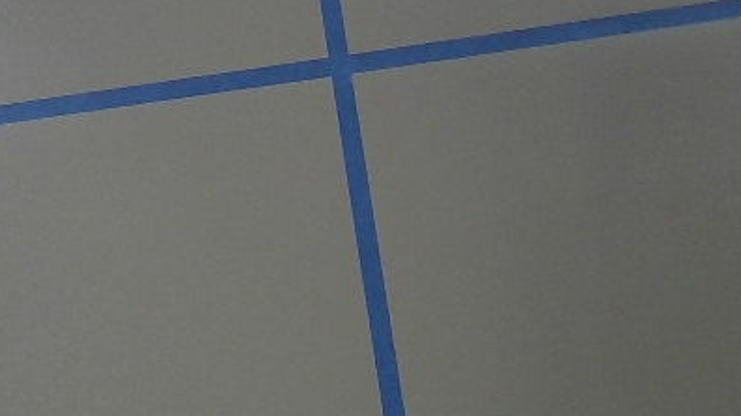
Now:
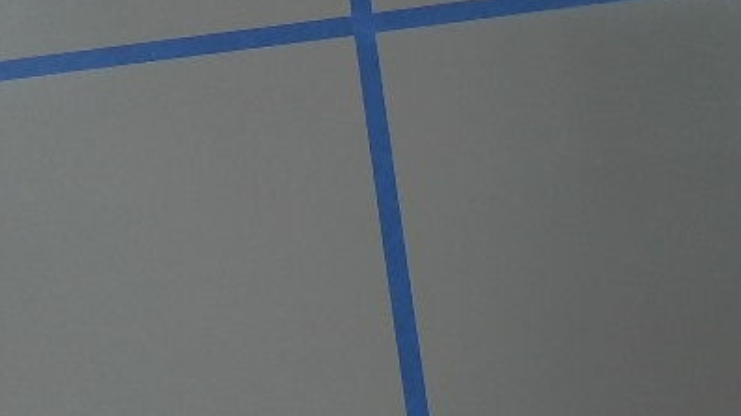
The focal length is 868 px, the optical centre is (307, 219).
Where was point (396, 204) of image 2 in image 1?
[374, 239]
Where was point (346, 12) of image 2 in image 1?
[323, 54]
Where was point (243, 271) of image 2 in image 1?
[227, 307]
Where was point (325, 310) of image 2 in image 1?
[307, 344]
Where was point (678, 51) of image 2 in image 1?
[645, 87]
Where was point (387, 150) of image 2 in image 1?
[365, 187]
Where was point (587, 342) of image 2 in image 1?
[562, 371]
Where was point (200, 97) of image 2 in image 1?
[183, 139]
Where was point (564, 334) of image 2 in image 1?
[540, 364]
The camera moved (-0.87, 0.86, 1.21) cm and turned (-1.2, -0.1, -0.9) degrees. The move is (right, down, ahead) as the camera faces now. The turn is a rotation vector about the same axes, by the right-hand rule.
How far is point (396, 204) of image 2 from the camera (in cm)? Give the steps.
Same point in image 1: (374, 239)
Lens distortion: small
Without the rotation = (374, 239) rotated by (1.2, 0.1, 0.9) degrees = (375, 222)
Parallax in x = 375 - 396 = -21 px
Pixels from centre = 375 - 307 = 68 px
Depth = (focal length · move right - pixels from centre · move ahead) / parallax = (868 · (-0.87) - 68 · 1.21) / (-21) = (-755.16 - 82.28) / (-21) = -837.44 / (-21) = 39.9 cm
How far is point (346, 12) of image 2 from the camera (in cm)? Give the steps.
Same point in image 1: (323, 54)
Lens distortion: small
Without the rotation = (323, 54) rotated by (1.2, 0.1, 0.9) degrees = (327, 35)
Parallax in y = 35 - 12 = 23 px
Pixels from centre = 35 - 219 = -184 px
Depth = (focal length · move down - pixels from centre · move ahead) / parallax = (868 · 0.86 - (-184) · 1.21) / 23 = (746.48 - (-222.64)) / 23 = 969.12 / 23 = 42.1 cm
